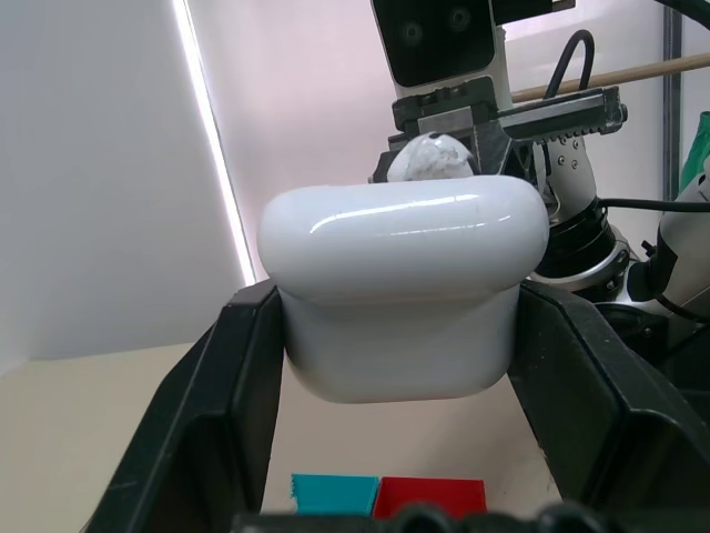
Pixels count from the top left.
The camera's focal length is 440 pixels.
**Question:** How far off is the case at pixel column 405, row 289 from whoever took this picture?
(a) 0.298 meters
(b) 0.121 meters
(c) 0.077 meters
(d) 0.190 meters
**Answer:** c

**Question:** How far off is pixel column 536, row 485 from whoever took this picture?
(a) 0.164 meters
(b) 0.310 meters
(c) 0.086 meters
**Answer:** b

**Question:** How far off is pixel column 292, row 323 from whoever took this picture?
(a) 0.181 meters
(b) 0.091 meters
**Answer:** b

